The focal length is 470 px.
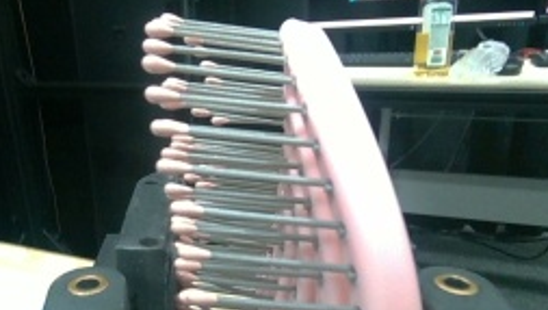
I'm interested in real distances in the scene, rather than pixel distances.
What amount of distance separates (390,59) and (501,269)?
3.017ft

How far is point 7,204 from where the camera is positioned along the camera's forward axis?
1.301 metres

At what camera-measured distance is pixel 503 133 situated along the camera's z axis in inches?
61.17

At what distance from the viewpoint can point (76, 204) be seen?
139.3 centimetres

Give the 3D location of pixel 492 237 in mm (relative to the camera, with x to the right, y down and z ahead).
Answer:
(807, 313, 1888)

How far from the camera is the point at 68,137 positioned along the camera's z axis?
1330 millimetres

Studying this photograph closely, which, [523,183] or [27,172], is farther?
[523,183]

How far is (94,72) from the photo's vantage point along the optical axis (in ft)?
4.611

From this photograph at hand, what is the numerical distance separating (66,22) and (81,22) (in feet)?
0.703

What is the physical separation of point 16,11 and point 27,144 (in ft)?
1.170

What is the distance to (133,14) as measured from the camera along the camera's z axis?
1.343 m

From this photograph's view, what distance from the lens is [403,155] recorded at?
160.4 cm

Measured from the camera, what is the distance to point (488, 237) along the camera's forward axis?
1.894 metres

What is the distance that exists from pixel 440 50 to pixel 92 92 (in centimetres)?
82.0

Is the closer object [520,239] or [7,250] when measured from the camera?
[7,250]

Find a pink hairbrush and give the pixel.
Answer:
(349, 233)

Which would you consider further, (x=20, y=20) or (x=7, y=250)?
(x=20, y=20)

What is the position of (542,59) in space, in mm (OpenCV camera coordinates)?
(663, -236, 1306)
